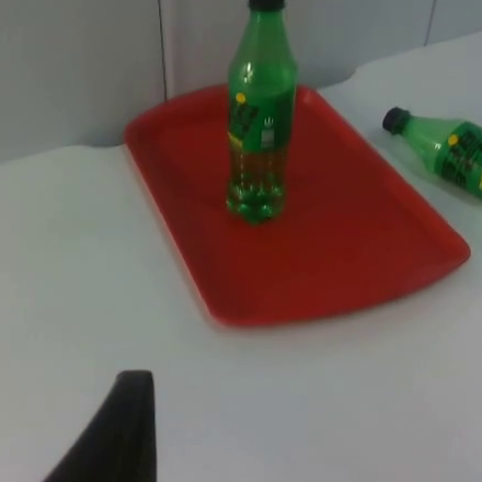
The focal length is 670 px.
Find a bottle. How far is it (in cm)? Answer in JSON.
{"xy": [263, 66], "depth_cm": 57.2}
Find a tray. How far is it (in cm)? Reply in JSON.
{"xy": [356, 241], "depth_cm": 66.1}
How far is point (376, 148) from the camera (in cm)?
78.2
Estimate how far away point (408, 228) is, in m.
0.673
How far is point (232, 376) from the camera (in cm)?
55.1
